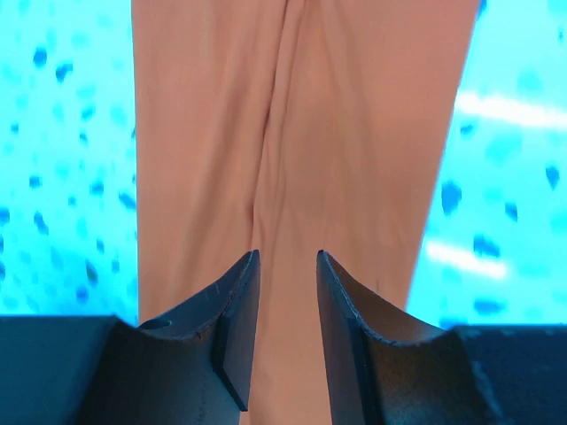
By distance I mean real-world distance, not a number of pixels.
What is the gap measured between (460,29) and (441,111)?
1.71 inches

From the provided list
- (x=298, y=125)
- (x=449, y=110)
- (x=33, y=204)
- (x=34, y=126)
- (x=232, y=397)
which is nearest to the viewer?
(x=232, y=397)

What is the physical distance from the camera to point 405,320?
0.08 meters

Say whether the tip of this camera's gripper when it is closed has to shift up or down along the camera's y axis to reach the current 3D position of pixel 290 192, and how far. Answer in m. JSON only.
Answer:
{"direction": "up", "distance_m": 0.035}

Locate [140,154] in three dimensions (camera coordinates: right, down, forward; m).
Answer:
(-0.111, -0.047, 0.257)

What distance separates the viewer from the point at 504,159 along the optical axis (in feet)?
0.66

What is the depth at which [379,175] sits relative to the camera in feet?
0.72

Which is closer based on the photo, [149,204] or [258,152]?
[258,152]

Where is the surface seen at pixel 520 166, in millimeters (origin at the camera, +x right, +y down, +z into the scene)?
(133, -30, 200)

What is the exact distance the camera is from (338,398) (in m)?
0.09

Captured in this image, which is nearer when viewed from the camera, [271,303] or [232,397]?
[232,397]

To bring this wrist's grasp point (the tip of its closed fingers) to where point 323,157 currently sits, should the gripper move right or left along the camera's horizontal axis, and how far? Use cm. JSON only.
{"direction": "right", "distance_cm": 2.3}

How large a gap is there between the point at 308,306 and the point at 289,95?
14.9 centimetres

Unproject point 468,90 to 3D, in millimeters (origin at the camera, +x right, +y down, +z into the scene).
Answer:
(101, -72, 196)

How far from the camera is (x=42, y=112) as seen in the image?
0.881ft

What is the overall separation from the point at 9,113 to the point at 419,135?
1.026 feet

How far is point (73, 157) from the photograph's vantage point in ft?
0.90

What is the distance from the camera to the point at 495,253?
21.6 centimetres

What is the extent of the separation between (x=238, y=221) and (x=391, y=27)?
15.5 centimetres

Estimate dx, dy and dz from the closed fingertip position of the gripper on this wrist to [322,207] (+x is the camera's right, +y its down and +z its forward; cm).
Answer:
(2.3, -2.5, 8.4)

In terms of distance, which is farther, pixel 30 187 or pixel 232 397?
pixel 30 187

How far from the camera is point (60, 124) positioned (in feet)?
0.88

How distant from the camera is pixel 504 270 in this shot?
217mm

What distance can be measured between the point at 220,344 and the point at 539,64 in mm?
217

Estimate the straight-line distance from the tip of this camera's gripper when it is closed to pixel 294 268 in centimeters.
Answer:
10.3

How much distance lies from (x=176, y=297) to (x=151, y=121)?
0.14 metres

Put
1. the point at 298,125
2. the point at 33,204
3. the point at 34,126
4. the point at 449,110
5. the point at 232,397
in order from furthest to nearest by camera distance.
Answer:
the point at 33,204, the point at 34,126, the point at 298,125, the point at 449,110, the point at 232,397
